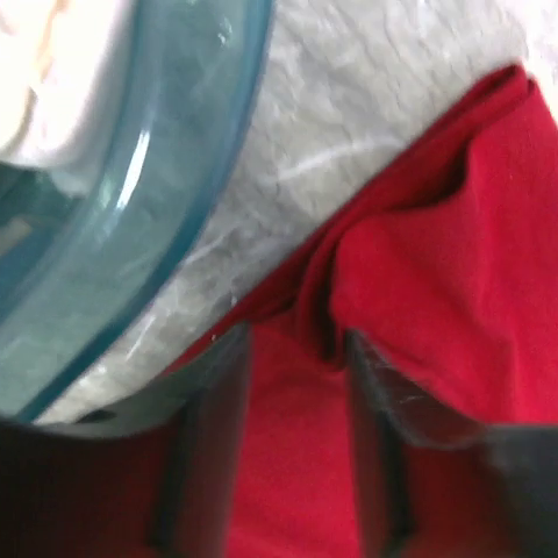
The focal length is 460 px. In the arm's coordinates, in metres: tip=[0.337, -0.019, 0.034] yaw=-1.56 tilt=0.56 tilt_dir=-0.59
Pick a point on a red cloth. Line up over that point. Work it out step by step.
Red cloth: at (469, 262)
Going straight down, the gripper lands at: (285, 314)
Gap right in the picture ≈ 0.070 m
Gap up in the picture ≈ 0.013 m
Picture right, in the arm's axes = (cos(yaw), sin(yaw)) = (cos(-1.56), sin(-1.56)) = (0.011, -1.000)
Picture up, in the arm's axes = (-sin(yaw), cos(yaw)) = (1.000, 0.011)
Move = gap right * picture right + gap up * picture up = 0.070 * (0.011, -1.000) + 0.013 * (1.000, 0.011) = (0.014, -0.070) m
New position = tip + move = (0.337, -0.019) + (0.014, -0.070) = (0.351, -0.089) m
Length of the move = sqrt(0.014^2 + (-0.070)^2) = 0.071 m
Lined up already (within 0.02 m)? 0.071 >= 0.02, so no
